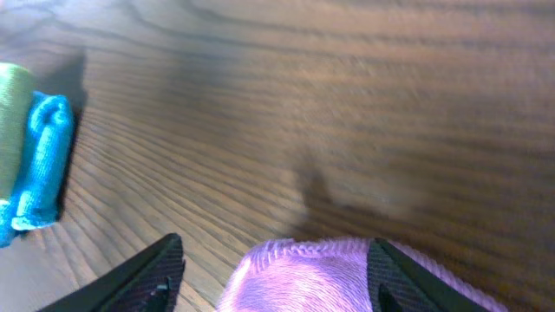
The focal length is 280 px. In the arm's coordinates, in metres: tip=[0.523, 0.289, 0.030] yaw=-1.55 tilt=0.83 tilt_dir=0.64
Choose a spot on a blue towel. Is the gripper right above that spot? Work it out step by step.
Blue towel: at (29, 212)
Spot straight below the gripper: (314, 249)
Offset right in the image ≈ -0.262 m
Offset up in the image ≈ 0.014 m
Image right, in the arm's axes = (cos(yaw), sin(yaw)) = (cos(-1.55), sin(-1.55)) = (0.021, -1.000)
Image up, in the arm's axes = (-sin(yaw), cos(yaw)) = (1.000, 0.021)
Move = offset right × image right + offset up × image up = -0.262 × (0.021, -1.000) + 0.014 × (1.000, 0.021) = (0.008, 0.262) m
Target = tip + move = (0.523, 0.289) + (0.008, 0.262) = (0.531, 0.551) m
Length of the move = √(0.008² + 0.262²) = 0.262 m
Lined up (within 0.02 m)? 0.262 ≥ 0.02, so no
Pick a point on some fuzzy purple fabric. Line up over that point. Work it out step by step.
Fuzzy purple fabric: at (293, 276)
Spot straight below the gripper: (314, 249)
Offset right in the image ≈ -0.009 m
Offset up in the image ≈ -0.012 m
Image right, in the arm's axes = (cos(yaw), sin(yaw)) = (cos(-1.55), sin(-1.55)) = (0.021, -1.000)
Image up, in the arm's axes = (-sin(yaw), cos(yaw)) = (1.000, 0.021)
Move = offset right × image right + offset up × image up = -0.009 × (0.021, -1.000) + (-0.012) × (1.000, 0.021) = (-0.012, 0.009) m
Target = tip + move = (0.523, 0.289) + (-0.012, 0.009) = (0.511, 0.298) m
Length of the move = √((-0.012)² + 0.009²) = 0.015 m
Lined up before the move (within 0.02 m)? 0.015 < 0.02, so yes
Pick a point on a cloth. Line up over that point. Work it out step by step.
Cloth: at (16, 78)
Spot straight below the gripper: (314, 249)
Offset right in the image ≈ -0.275 m
Offset up in the image ≈ 0.136 m
Image right, in the arm's axes = (cos(yaw), sin(yaw)) = (cos(-1.55), sin(-1.55)) = (0.021, -1.000)
Image up, in the arm's axes = (-sin(yaw), cos(yaw)) = (1.000, 0.021)
Move = offset right × image right + offset up × image up = -0.275 × (0.021, -1.000) + 0.136 × (1.000, 0.021) = (0.130, 0.278) m
Target = tip + move = (0.523, 0.289) + (0.130, 0.278) = (0.653, 0.567) m
Length of the move = √(0.130² + 0.278²) = 0.307 m
Lined up before the move (within 0.02 m)? 0.307 ≥ 0.02, so no
